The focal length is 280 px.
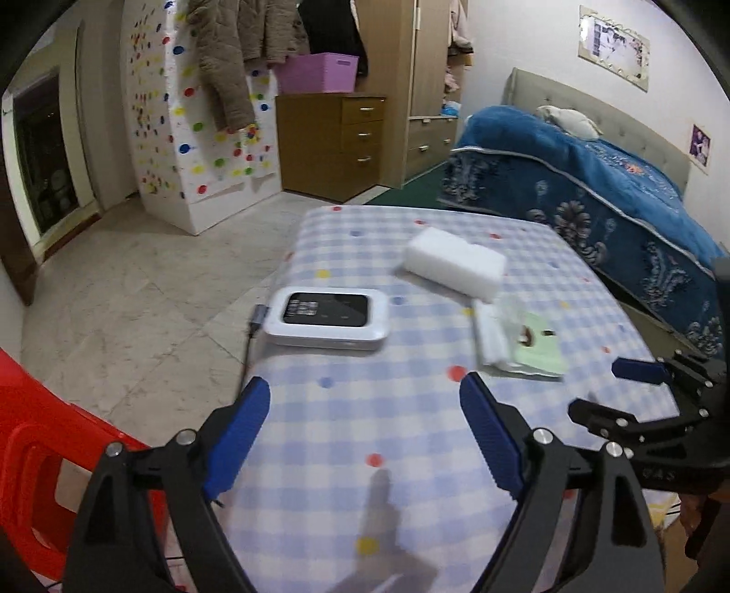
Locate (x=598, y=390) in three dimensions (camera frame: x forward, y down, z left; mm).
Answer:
(185, 76, -218)

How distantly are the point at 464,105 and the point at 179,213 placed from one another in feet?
7.995

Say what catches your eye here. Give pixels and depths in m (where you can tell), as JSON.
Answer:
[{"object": "blue blanket", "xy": [593, 192], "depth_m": 0.396}, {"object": "red plastic stool", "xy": [41, 461]}]

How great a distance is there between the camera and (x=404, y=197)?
150.0cm

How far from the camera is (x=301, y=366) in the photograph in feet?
0.670

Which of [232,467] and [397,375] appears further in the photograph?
[397,375]

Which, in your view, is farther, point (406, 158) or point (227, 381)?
point (406, 158)

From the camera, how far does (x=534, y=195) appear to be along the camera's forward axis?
0.500 metres

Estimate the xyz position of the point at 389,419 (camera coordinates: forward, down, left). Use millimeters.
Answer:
(176, 74, -17)

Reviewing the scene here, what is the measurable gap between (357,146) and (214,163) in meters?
0.719

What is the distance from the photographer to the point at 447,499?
13.5cm

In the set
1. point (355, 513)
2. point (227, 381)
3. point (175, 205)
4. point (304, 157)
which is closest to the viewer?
point (355, 513)

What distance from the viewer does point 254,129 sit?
115.2 cm

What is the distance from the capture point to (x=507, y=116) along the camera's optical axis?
0.418 metres

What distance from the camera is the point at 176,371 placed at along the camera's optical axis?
66.5 centimetres

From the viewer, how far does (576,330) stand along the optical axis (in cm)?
23.9

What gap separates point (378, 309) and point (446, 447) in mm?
118

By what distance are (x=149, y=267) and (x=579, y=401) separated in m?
1.445
